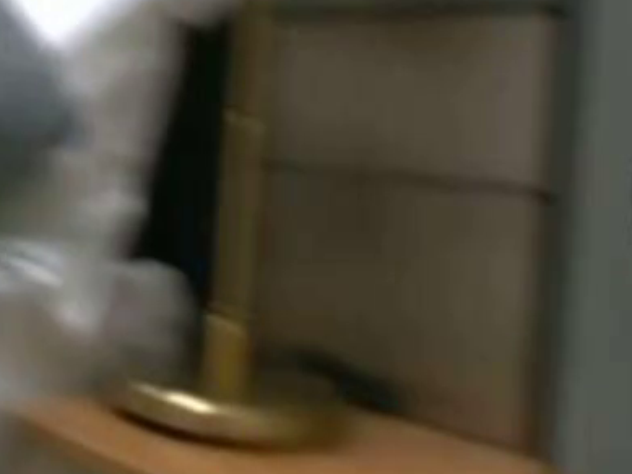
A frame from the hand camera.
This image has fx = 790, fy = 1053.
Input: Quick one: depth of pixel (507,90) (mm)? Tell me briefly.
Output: The depth of pixel (507,90) is 715 millimeters.
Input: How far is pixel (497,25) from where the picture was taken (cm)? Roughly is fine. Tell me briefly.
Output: Pixel (497,25) has a depth from the camera of 72 centimeters.
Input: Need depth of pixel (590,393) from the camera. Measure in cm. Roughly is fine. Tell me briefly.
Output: Looking through the camera, pixel (590,393) is about 69 centimeters away.
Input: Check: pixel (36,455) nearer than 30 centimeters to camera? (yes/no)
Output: No.
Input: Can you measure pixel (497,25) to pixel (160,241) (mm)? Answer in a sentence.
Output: A straight line from pixel (497,25) to pixel (160,241) would be 384 millimeters long.
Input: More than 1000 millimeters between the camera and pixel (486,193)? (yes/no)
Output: No.
